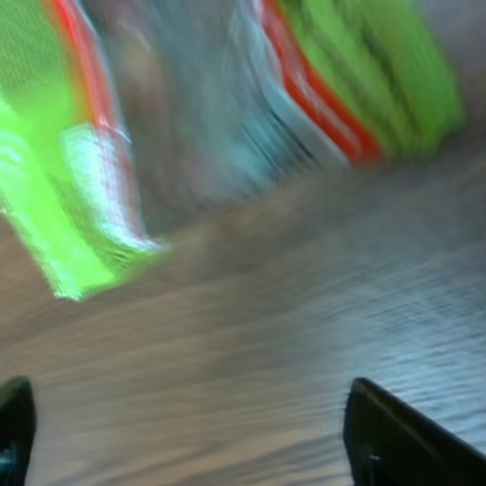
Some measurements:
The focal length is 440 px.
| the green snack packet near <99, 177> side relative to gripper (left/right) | left |
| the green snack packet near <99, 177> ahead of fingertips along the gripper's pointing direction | 9.6 centimetres |
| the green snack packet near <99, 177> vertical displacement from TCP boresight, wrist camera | up 2.2 centimetres |
